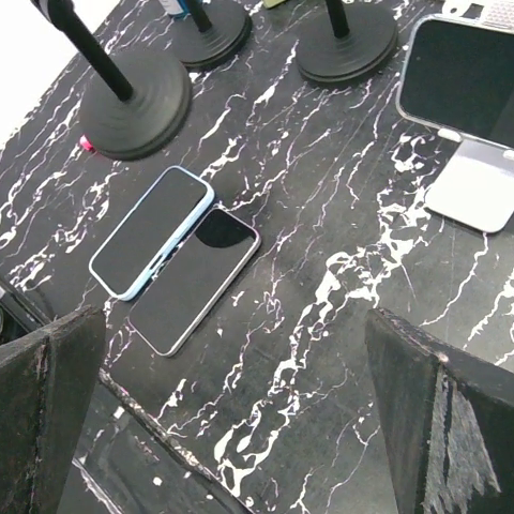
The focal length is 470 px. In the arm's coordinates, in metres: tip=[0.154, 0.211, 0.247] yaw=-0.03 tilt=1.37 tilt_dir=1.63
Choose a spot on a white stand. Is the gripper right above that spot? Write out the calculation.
White stand: at (478, 190)
Spot straight below the gripper: (370, 420)
Error right in the picture ≈ 0.110 m
Error up in the picture ≈ 0.172 m
Picture right, in the arm's axes = (cos(yaw), sin(yaw)) = (cos(-0.03), sin(-0.03)) = (1.000, -0.030)
Picture up, in the arm's axes = (-sin(yaw), cos(yaw)) = (0.030, 1.000)
Move = error right * picture right + error up * picture up = 0.110 * (1.000, -0.030) + 0.172 * (0.030, 1.000) = (0.115, 0.169) m
Target = tip + move = (0.154, 0.211) + (0.115, 0.169) = (0.269, 0.380) m
Distance to move = sqrt(0.115^2 + 0.169^2) = 0.204 m
Lined up (within 0.02 m)? 0.204 >= 0.02, so no
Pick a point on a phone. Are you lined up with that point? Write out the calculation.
Phone: at (163, 216)
Spot straight below the gripper: (370, 420)
Error right in the picture ≈ -0.191 m
Error up in the picture ≈ 0.217 m
Picture right, in the arm's axes = (cos(yaw), sin(yaw)) = (cos(-0.03), sin(-0.03)) = (1.000, -0.030)
Picture up, in the arm's axes = (-sin(yaw), cos(yaw)) = (0.030, 1.000)
Move = error right * picture right + error up * picture up = -0.191 * (1.000, -0.030) + 0.217 * (0.030, 1.000) = (-0.184, 0.223) m
Target = tip + move = (0.154, 0.211) + (-0.184, 0.223) = (-0.030, 0.434) m
Distance to move = sqrt((-0.184)^2 + 0.223^2) = 0.289 m
Lined up (within 0.02 m)? 0.289 >= 0.02, so no
